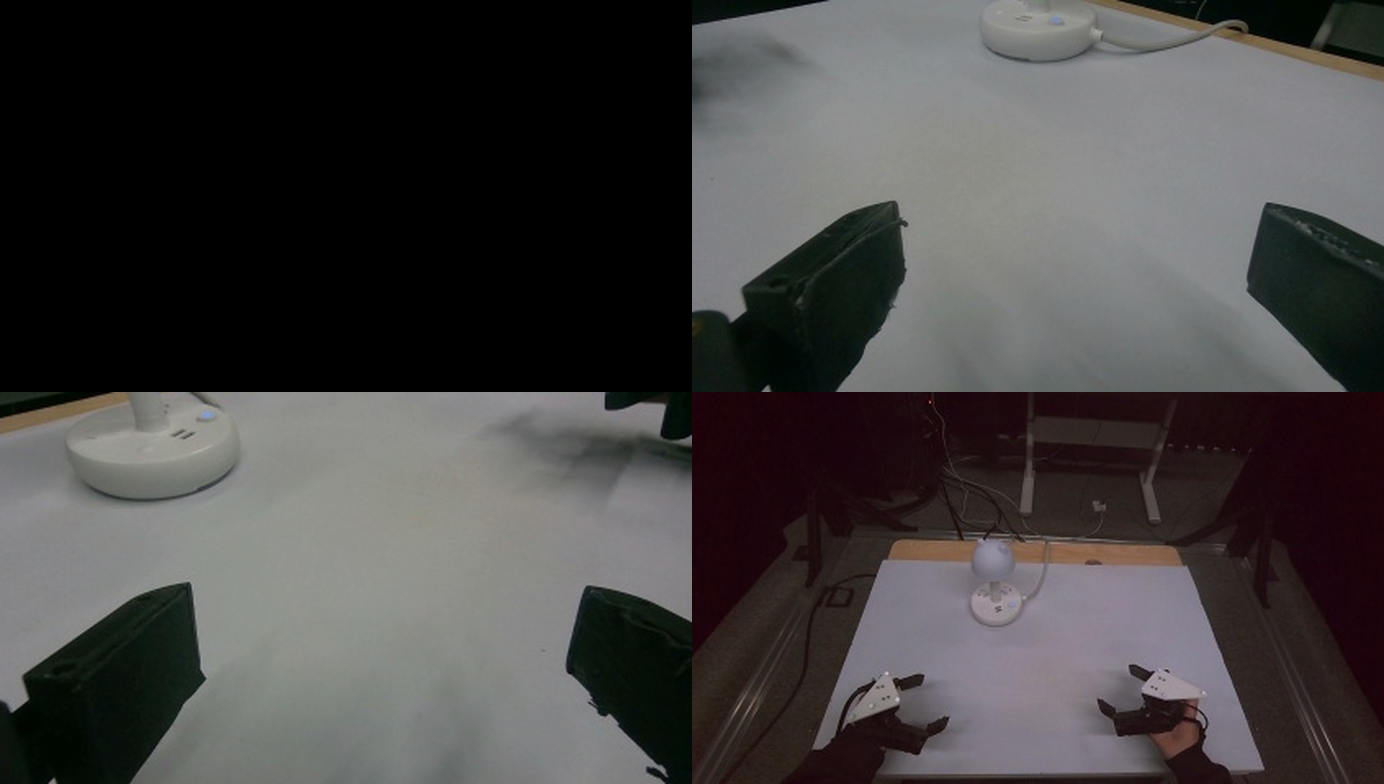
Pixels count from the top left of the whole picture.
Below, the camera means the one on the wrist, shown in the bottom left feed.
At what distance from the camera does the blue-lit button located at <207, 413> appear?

Close to 295mm.

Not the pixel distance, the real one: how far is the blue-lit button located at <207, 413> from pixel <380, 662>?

Around 244mm, point to point.

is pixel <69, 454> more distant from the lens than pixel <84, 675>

yes

